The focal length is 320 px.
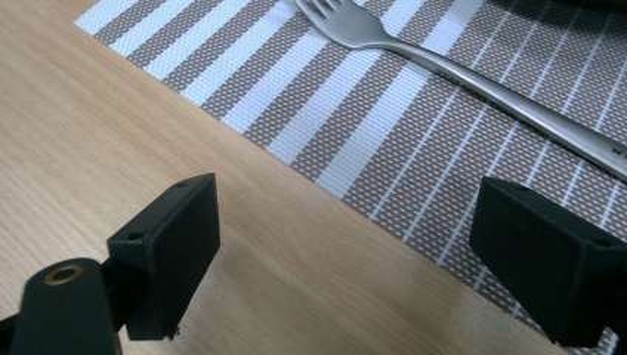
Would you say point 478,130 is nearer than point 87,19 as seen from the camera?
Yes

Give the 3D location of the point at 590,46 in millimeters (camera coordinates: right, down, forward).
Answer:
(119, -57, 137)

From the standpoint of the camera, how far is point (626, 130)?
12.0cm

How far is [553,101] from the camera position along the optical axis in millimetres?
126

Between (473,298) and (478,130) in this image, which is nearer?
(473,298)

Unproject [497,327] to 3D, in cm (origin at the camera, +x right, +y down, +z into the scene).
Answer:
(5.6, 4.5, 9.6)

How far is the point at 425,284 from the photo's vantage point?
10.1cm

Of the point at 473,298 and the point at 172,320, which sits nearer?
the point at 172,320

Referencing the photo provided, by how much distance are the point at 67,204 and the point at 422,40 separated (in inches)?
6.12

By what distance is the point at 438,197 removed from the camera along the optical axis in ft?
0.367

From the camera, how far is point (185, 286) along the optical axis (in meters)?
0.073

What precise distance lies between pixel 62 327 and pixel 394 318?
3.24 inches

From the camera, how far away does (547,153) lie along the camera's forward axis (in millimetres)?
117

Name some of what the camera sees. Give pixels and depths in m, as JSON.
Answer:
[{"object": "metal fork", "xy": [444, 62], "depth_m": 0.127}, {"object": "striped placemat", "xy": [385, 139], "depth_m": 0.121}]

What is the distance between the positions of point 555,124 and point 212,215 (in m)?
0.124

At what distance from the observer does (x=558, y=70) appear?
0.132 m

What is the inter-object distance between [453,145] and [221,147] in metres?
0.087

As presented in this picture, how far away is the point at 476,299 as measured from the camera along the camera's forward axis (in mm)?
99
